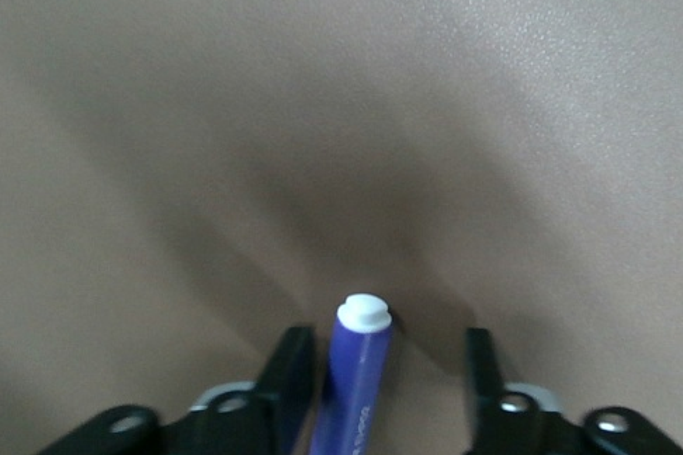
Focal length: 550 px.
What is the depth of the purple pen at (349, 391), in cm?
14.8
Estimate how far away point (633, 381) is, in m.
0.15
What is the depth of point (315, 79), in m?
0.15
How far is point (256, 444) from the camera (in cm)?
10.0
